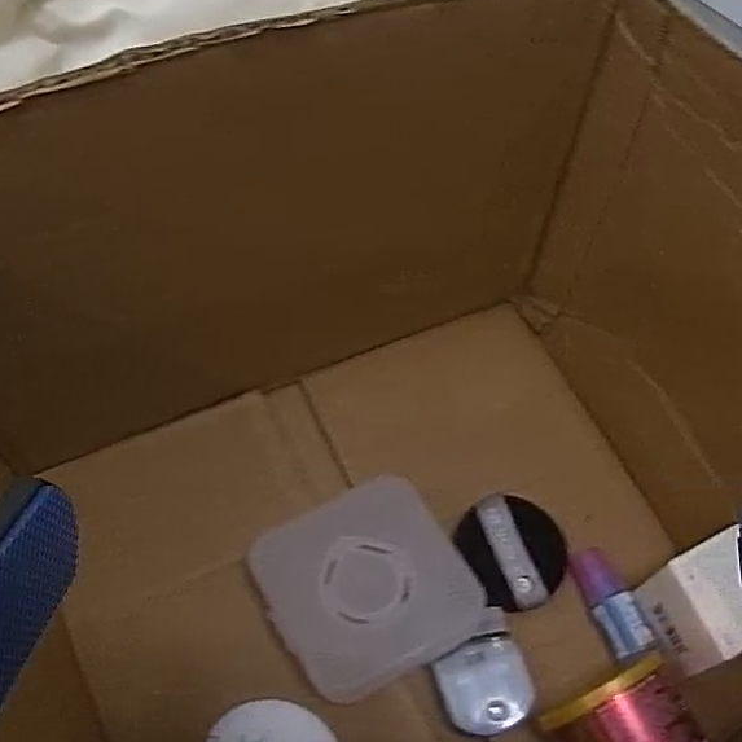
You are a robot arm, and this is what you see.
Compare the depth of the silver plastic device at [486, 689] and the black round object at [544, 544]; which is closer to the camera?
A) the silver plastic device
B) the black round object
A)
